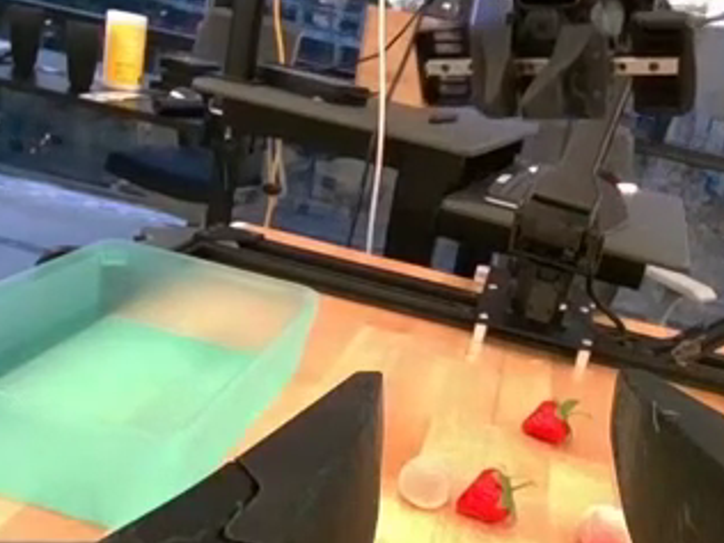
### distance from camera to the spot at pixel (326, 530)? Answer in inches. Roughly is fine. Number only.
3

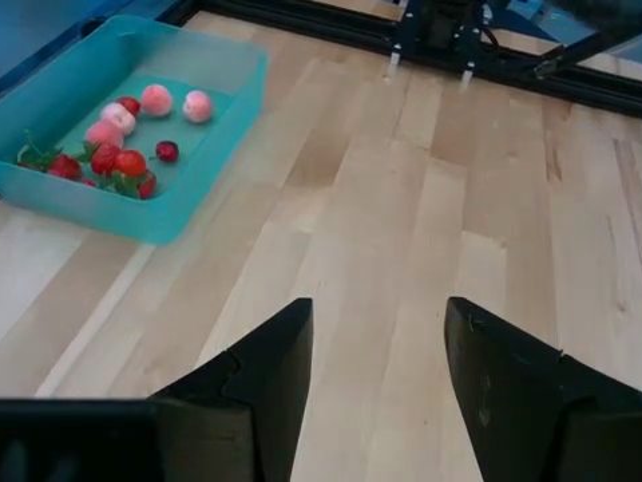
### distance from camera to the spot at pixel (241, 32)? Answer in inches. Roughly is fine. Number only.
25

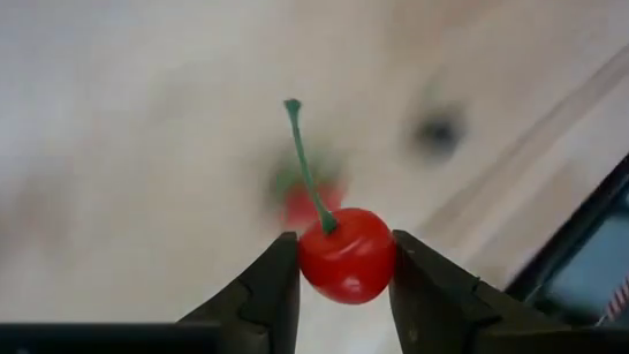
### distance from camera to the spot at pixel (122, 313)? Answer in inches. Roughly is fine. Number only.
6

